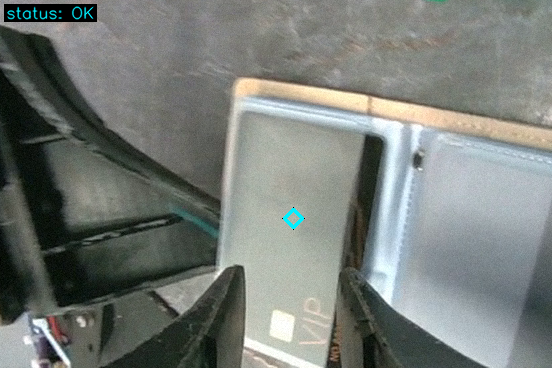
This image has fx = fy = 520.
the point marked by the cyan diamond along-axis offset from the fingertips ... 35 millimetres
